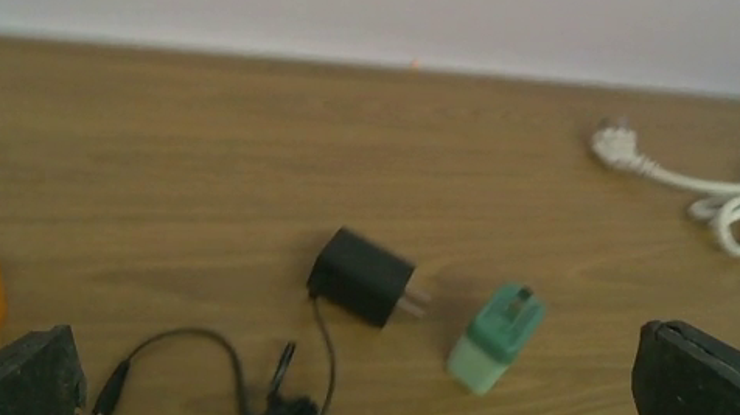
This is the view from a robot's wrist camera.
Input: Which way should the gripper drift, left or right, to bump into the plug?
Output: right
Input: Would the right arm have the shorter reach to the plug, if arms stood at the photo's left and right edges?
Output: yes
